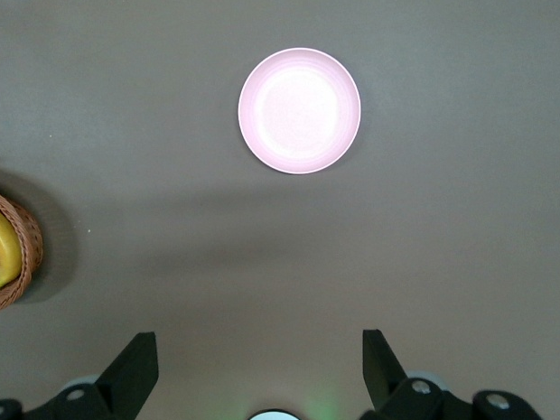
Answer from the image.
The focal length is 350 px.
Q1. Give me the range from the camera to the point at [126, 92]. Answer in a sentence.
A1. The camera is separated from the point at [126, 92] by 589 millimeters.

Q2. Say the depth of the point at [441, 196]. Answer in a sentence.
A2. In camera coordinates, the point at [441, 196] has a depth of 597 millimeters.

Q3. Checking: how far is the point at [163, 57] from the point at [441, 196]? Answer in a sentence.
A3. Taking depth into account, the point at [163, 57] and the point at [441, 196] are 522 millimeters apart.

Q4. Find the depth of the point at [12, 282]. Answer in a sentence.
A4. The point at [12, 282] appears at a camera distance of 628 millimeters.

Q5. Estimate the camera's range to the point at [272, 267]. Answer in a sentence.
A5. From the lens, the point at [272, 267] is about 640 millimeters away.

